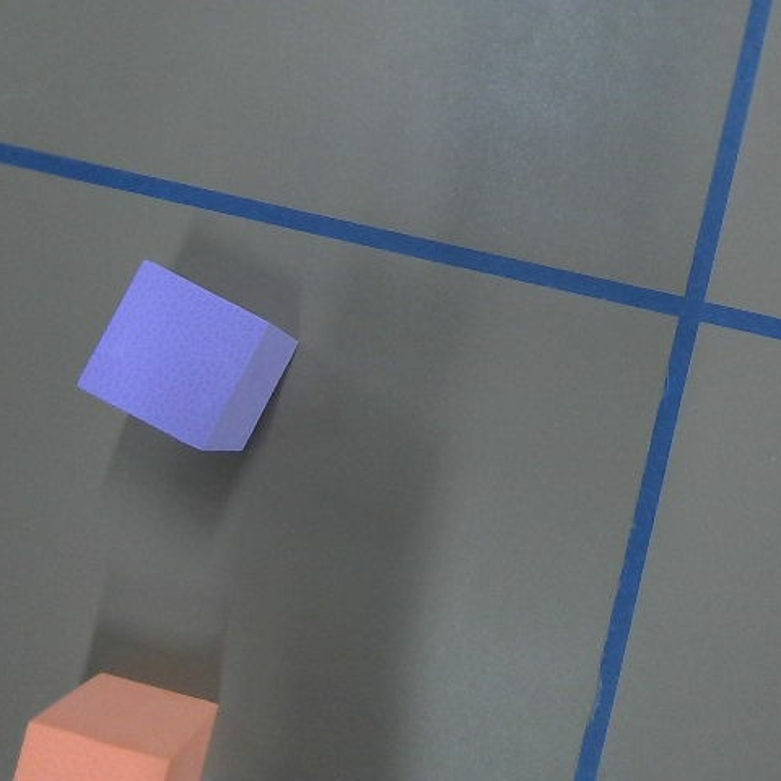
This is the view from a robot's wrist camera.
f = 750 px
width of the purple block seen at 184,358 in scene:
7.7 centimeters
